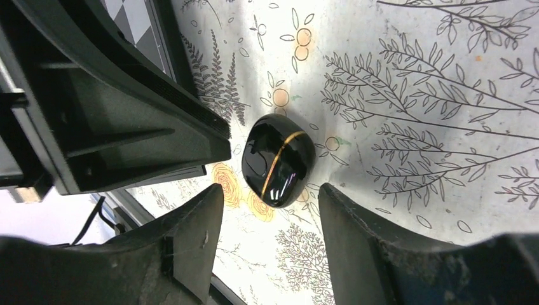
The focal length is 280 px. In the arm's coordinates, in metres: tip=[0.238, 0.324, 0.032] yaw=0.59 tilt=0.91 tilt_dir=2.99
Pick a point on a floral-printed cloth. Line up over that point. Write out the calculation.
Floral-printed cloth: pixel (401, 77)
Spot straight below the gripper: (273, 188)
Offset right in the picture: about 0.050 m
Offset up in the picture: about 0.059 m
Picture right, in the arm's axes = (cos(yaw), sin(yaw)) = (cos(0.59), sin(0.59)) = (0.831, 0.556)
Picture up, in the arm's axes = (-sin(yaw), cos(yaw)) = (-0.556, 0.831)
Move = offset right * picture right + offset up * picture up = 0.050 * (0.831, 0.556) + 0.059 * (-0.556, 0.831) = (0.009, 0.077) m
Target = tip + move = (0.238, 0.324) + (0.009, 0.077) = (0.247, 0.401) m
Distance to move = sqrt(0.009^2 + 0.077^2) = 0.078 m
Lined up to begin with (within 0.02 m)? 0.078 >= 0.02, so no
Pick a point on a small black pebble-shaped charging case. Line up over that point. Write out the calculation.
Small black pebble-shaped charging case: pixel (279, 154)
Spot straight below the gripper: (273, 188)
Offset right in the picture: about 0.002 m
Offset up in the picture: about 0.019 m
Picture right, in the arm's axes = (cos(yaw), sin(yaw)) = (cos(0.59), sin(0.59)) = (0.831, 0.556)
Picture up, in the arm's axes = (-sin(yaw), cos(yaw)) = (-0.556, 0.831)
Move = offset right * picture right + offset up * picture up = 0.002 * (0.831, 0.556) + 0.019 * (-0.556, 0.831) = (-0.009, 0.017) m
Target = tip + move = (0.238, 0.324) + (-0.009, 0.017) = (0.229, 0.341) m
Distance to move = sqrt((-0.009)^2 + 0.017^2) = 0.019 m
Lined up to begin with (within 0.02 m)? 0.019 < 0.02, so yes
